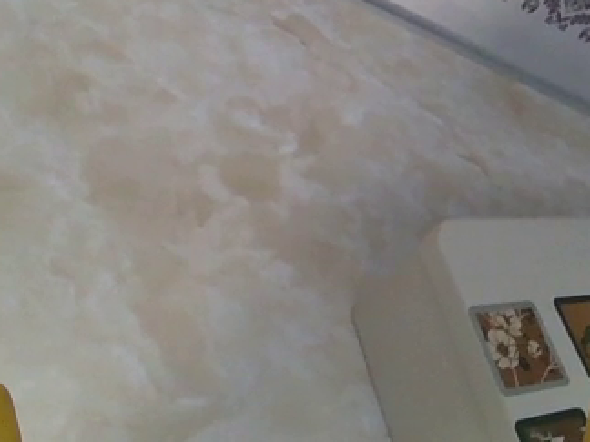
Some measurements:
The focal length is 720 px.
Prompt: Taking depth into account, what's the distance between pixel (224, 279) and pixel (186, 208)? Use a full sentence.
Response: The segment joining pixel (224, 279) and pixel (186, 208) has a length of 44 mm.

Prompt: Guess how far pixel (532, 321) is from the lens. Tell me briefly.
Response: The camera sees pixel (532, 321) at a depth of 318 mm.

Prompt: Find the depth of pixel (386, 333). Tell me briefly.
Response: Pixel (386, 333) sits 356 mm from the camera.

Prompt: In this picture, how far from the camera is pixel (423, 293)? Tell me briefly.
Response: The camera depth at pixel (423, 293) is 328 mm.

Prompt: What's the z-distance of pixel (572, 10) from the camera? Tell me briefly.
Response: The depth of pixel (572, 10) is 577 mm.

